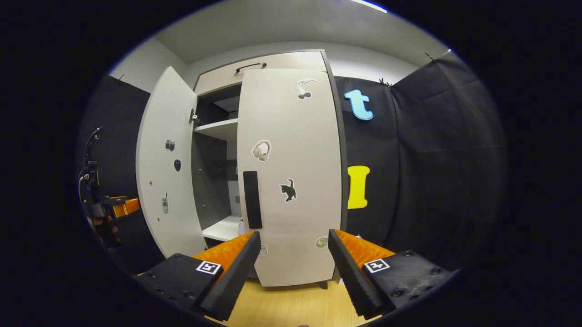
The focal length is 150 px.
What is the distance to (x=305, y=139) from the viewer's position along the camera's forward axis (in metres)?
0.36

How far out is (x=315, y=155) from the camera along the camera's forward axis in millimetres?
360

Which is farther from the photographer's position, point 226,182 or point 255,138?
point 226,182

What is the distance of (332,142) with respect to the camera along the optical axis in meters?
0.36

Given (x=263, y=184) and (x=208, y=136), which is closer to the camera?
(x=263, y=184)

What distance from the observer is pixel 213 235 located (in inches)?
16.70

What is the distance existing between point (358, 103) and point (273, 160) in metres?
0.91

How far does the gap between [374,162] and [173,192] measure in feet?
3.56

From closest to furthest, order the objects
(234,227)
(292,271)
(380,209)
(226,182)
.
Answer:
(292,271) < (234,227) < (226,182) < (380,209)

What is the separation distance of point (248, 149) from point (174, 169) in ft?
0.84

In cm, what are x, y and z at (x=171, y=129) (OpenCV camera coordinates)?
(-36.7, -12.9, 31.3)

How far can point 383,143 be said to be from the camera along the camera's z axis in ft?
2.89

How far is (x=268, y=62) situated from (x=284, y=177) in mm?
458

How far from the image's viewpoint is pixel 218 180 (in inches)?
24.08

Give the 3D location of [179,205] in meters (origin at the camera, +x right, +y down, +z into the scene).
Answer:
(-0.354, 0.140, 0.342)

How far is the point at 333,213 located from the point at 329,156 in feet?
0.57

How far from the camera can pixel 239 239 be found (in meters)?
0.12

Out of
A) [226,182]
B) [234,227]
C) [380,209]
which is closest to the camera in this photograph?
[234,227]

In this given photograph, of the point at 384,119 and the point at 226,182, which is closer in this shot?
the point at 226,182

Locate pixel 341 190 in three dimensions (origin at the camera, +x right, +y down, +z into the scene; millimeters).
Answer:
(128, 71, 359)

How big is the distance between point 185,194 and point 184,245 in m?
0.20

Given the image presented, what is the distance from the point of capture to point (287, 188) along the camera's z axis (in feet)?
1.17

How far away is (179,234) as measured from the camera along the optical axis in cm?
30.7
